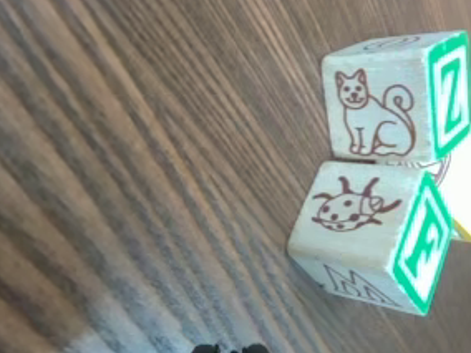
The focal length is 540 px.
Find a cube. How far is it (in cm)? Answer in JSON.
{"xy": [373, 227], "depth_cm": 13.2}
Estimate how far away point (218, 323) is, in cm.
12.7
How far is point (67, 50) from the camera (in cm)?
9.2
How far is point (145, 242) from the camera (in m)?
0.108
